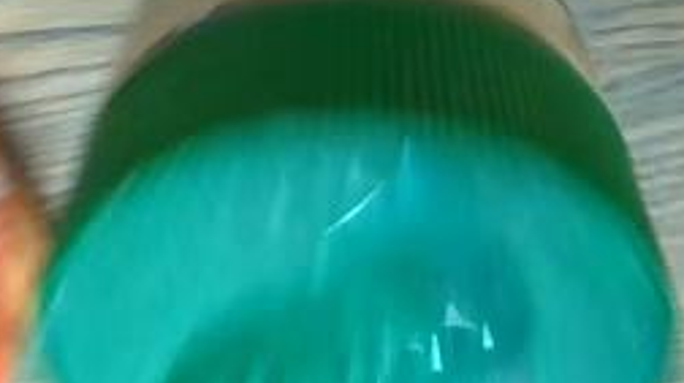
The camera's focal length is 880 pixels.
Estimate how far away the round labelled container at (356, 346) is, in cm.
8.7
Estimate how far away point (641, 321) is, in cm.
8.4
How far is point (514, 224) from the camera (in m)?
0.078
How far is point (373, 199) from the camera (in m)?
0.077
